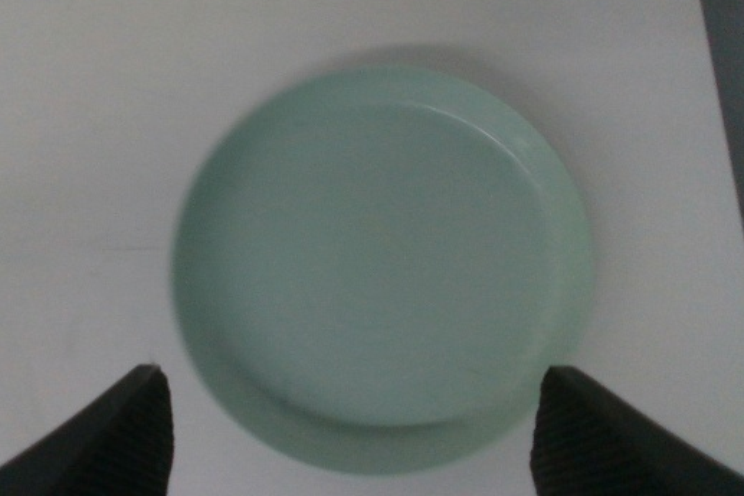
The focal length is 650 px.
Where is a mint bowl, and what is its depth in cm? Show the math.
Position in the image: (379, 259)
Edges: (263, 442), (495, 98)
Size in pixels = sqrt((495 - 263)^2 + (442 - 98)^2) = 415 px
Real size ≈ 18.9 cm
Depth = focal length * real size / size in pixels = 650 * 18.9 / 415 = 29.6 cm
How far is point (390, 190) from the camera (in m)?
0.305
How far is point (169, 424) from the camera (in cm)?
11.6
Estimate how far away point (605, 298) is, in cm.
29.1
